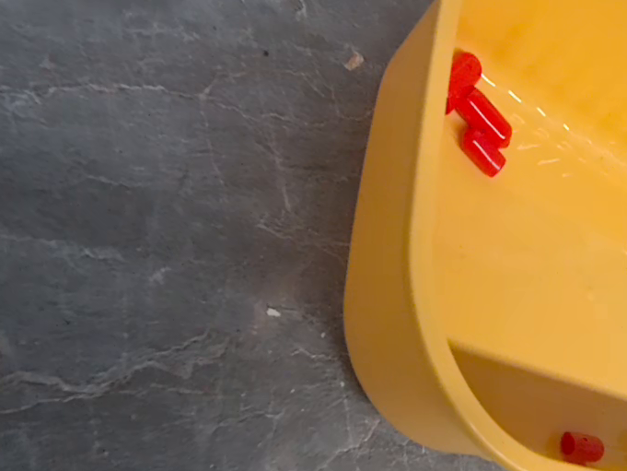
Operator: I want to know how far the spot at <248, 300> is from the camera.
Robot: 18.8 cm.
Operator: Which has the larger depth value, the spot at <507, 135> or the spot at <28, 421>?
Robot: The spot at <507, 135>.
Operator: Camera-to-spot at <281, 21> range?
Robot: 21.9 cm.
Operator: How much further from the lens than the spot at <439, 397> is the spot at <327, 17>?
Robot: 9.2 cm.
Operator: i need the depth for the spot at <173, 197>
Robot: 18.9 cm.
